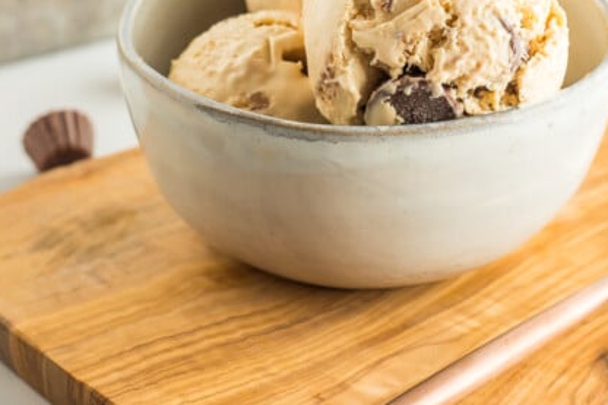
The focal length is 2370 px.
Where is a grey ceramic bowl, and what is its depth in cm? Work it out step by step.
Location: (351, 167)
Endpoints: (132, 119), (588, 167)
Size in the image = √((588 − 132)² + (167 − 119)²) = 459 px
Physical size ≈ 11.0 cm
Depth = focal length × physical size ÷ size in the image = 2370 × 11.0 ÷ 459 = 56.8 cm
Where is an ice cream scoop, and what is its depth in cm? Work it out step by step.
Location: (428, 24)
Endpoints: (303, 27), (566, 24)
Size in the image = √((566 − 303)² + (27 − 24)²) = 263 px
Physical size ≈ 6.3 cm
Depth = focal length × physical size ÷ size in the image = 2370 × 6.3 ÷ 263 = 56.8 cm
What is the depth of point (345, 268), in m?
0.572
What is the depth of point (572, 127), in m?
0.567
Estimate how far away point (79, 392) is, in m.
0.562
